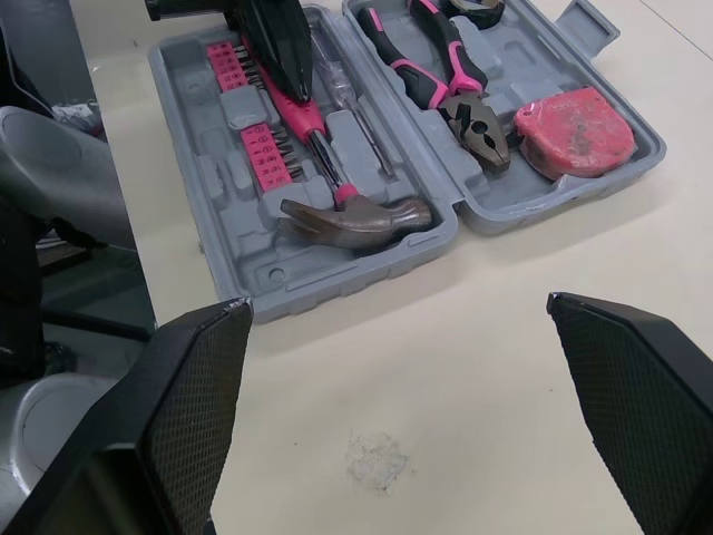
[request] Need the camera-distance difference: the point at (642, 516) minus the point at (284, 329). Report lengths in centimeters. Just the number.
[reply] -14.0
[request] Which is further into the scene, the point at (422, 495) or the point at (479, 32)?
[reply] point at (479, 32)
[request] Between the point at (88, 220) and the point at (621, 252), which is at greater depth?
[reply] point at (88, 220)
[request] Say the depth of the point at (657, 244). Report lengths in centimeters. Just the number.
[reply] 23.5
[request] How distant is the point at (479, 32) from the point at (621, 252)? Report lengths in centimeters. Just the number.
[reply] 16.8
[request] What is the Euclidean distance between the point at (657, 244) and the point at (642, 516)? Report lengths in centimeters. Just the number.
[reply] 20.7
